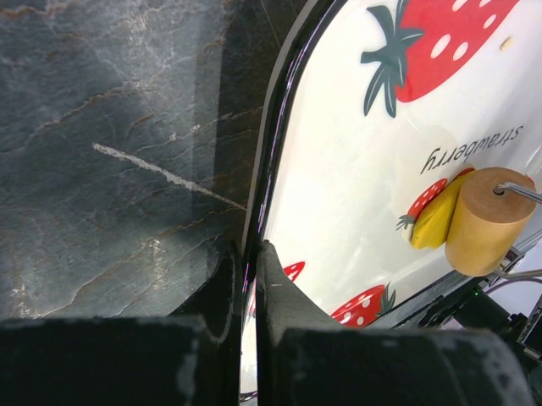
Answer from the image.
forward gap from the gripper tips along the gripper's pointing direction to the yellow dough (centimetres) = 6.9
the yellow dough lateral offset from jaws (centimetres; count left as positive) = -12.5
